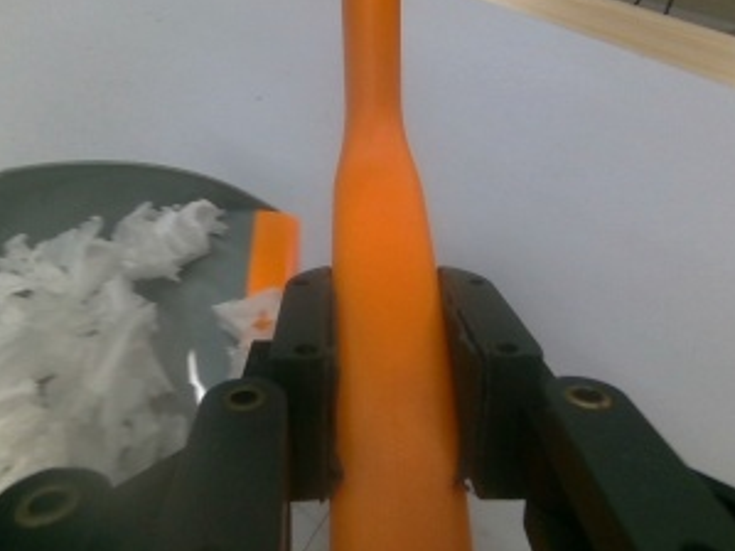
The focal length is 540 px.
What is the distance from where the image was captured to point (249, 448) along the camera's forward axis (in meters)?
0.060

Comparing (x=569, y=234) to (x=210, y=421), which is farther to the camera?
(x=569, y=234)

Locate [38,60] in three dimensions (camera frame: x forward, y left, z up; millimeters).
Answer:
(275, 176, 115)

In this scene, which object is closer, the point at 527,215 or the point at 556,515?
the point at 556,515

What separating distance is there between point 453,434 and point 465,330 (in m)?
0.017

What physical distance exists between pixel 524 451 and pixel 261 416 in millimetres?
38

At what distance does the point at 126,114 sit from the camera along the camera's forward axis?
25.0 cm

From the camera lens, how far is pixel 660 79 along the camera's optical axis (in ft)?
0.928

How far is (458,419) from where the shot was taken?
0.285 feet

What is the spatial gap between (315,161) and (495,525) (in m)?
0.159

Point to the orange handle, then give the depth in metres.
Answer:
[377,232], 0.125 metres

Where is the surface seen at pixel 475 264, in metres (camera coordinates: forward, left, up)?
(0.203, -0.040, 0.004)

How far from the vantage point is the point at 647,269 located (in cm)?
20.5

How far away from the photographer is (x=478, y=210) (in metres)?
0.220

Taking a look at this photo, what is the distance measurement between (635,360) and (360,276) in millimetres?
117

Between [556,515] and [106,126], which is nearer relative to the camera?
[556,515]

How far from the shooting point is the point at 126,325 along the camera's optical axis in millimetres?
174

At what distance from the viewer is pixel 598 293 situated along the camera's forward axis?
197 millimetres
